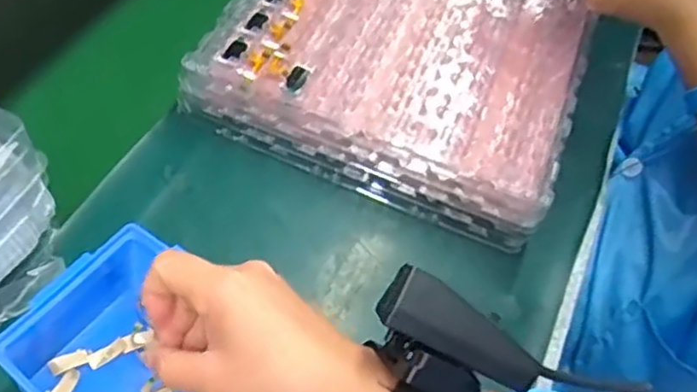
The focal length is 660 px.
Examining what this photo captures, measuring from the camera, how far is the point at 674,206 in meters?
0.76

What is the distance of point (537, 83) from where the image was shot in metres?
0.62

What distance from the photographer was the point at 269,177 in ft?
1.80

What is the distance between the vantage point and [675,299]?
0.76m

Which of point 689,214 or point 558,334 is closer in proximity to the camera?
point 558,334

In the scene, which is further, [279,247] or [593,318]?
[593,318]

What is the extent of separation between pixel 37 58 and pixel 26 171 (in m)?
0.26

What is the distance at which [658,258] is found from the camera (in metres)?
0.77

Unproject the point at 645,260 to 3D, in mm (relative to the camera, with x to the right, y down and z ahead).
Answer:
(306, 72, 778)

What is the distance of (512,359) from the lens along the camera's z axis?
0.30m

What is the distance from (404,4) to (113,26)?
0.28 m

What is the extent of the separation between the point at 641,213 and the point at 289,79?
0.44 meters

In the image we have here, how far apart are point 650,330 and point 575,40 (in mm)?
321

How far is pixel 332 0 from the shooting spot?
64.5 centimetres

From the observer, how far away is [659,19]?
24.83 inches

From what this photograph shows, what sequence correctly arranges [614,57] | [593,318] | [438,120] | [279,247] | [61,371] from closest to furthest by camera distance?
1. [61,371]
2. [279,247]
3. [438,120]
4. [614,57]
5. [593,318]

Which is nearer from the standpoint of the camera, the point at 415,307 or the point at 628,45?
the point at 415,307

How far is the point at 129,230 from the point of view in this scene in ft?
1.33

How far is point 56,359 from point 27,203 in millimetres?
105

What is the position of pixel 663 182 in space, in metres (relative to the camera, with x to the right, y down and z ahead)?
(0.317, -0.010, 0.771)

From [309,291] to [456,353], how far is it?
210mm

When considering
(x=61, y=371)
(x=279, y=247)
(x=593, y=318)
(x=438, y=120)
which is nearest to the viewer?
(x=61, y=371)

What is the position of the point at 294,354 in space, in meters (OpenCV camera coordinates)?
(-0.026, 0.073, 0.301)
